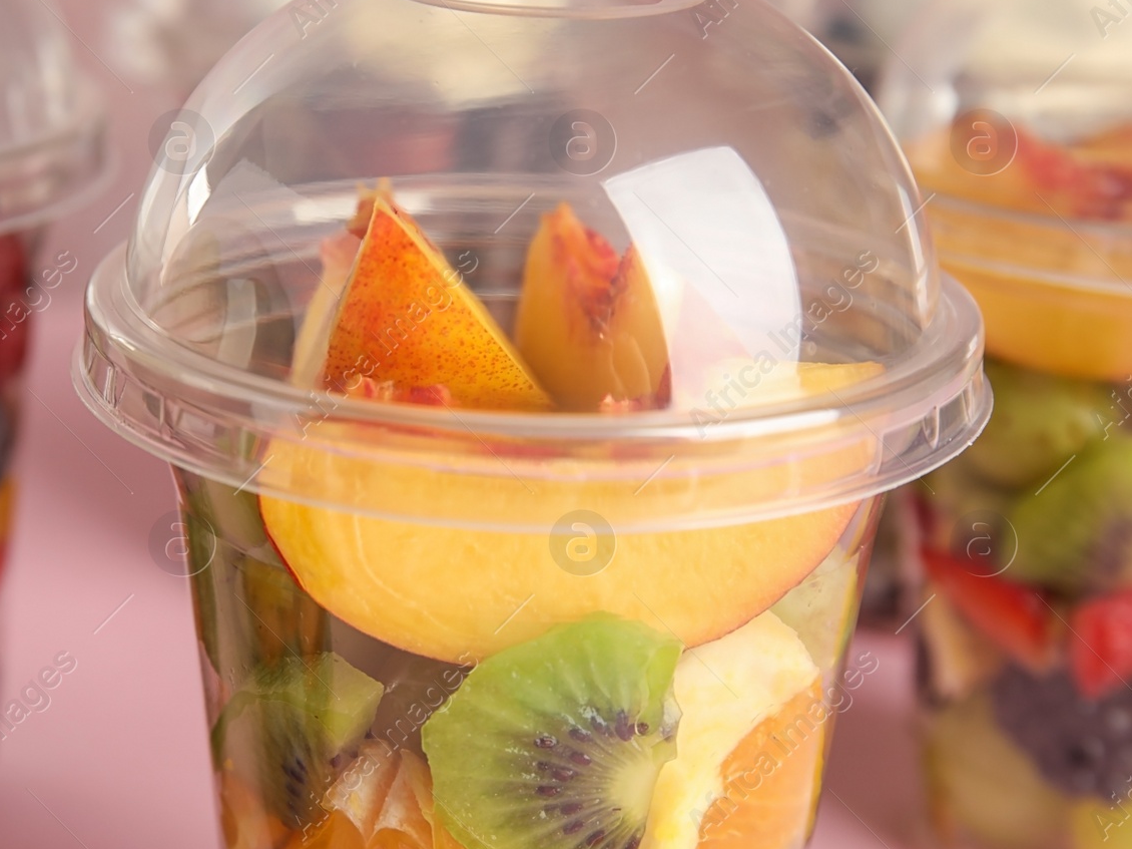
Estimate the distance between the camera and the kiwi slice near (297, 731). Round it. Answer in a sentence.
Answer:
The kiwi slice near (297, 731) sits 28 centimetres from the camera.
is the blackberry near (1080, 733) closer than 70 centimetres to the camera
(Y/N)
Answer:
Y
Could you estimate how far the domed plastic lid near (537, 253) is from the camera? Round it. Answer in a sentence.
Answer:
Relative to the camera, the domed plastic lid near (537, 253) sits at a depth of 30 centimetres.
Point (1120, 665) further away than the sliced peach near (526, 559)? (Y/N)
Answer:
Y
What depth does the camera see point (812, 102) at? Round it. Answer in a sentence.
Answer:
In this image, the depth of point (812, 102) is roughly 29 centimetres.
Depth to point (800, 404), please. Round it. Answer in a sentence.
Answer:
Point (800, 404) lies at roughly 27 centimetres from the camera.
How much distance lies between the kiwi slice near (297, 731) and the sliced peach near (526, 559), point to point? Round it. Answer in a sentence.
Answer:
In the real scene, the kiwi slice near (297, 731) and the sliced peach near (526, 559) are separated by 4 centimetres, point to point.
